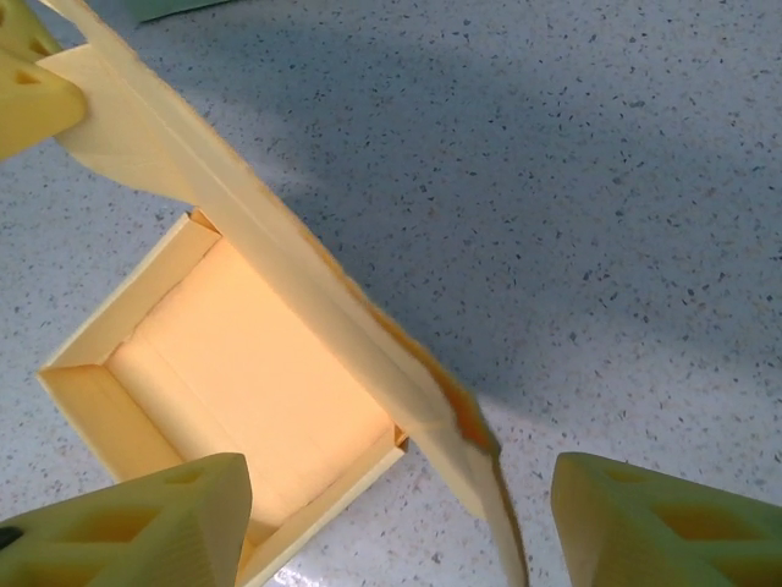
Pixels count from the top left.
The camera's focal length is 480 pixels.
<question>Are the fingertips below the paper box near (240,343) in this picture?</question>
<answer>Yes.</answer>
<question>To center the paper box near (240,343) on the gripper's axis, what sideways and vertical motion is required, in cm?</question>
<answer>Move the gripper 8.8 centimetres to the left and 7.0 centimetres down.</answer>
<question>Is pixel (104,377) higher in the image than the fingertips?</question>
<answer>Yes.</answer>
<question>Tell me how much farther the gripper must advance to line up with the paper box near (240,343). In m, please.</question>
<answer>The paper box near (240,343): 0.162 metres.</answer>
